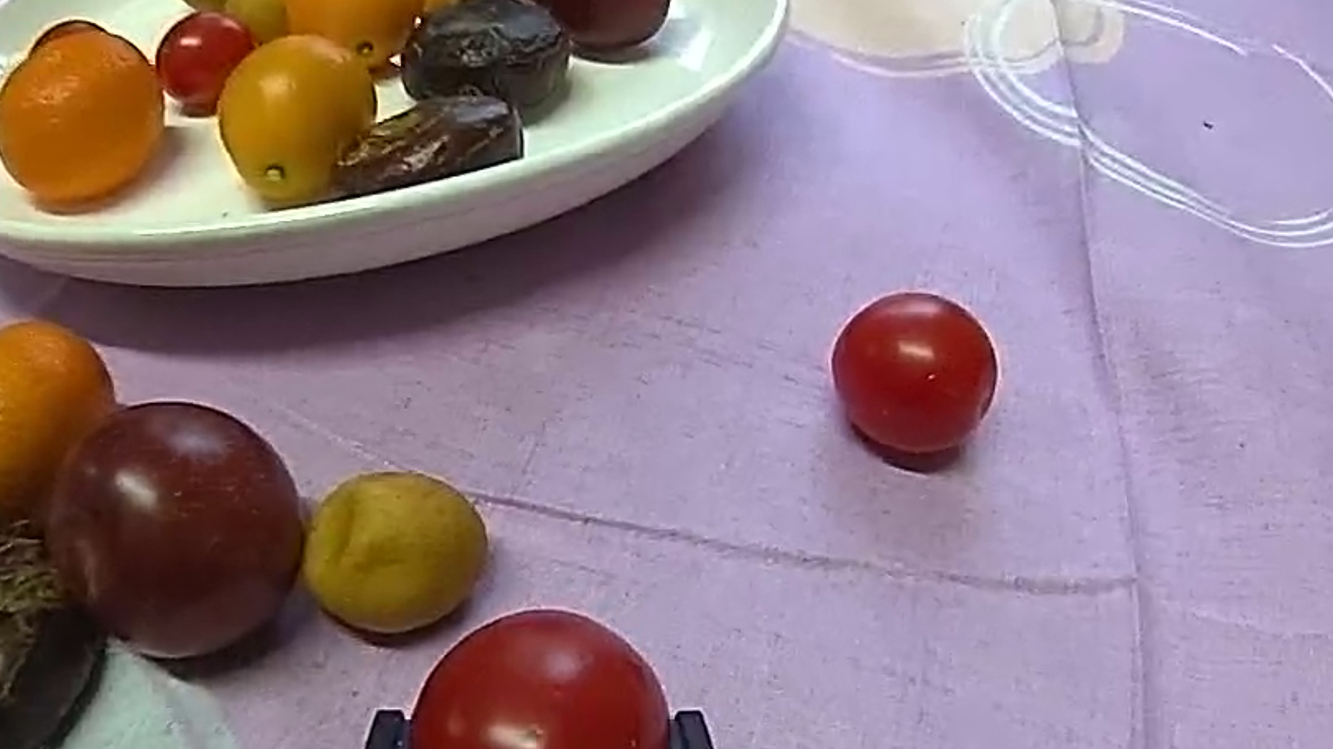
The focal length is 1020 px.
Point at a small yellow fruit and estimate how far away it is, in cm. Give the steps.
Position in the image: (393, 541)
Opposite edges: (305, 543), (482, 566)
Size in pixels = √((482 − 305)² + (566 − 543)²) = 178 px
Real size ≈ 2.7 cm
Distance from the camera = focal length × real size ÷ size in pixels = 1020 × 2.7 ÷ 178 = 15.5 cm
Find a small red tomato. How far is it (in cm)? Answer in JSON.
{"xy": [540, 720], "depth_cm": 10.6}
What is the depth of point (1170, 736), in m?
0.139
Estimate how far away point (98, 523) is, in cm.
14.1
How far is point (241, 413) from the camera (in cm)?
19.6
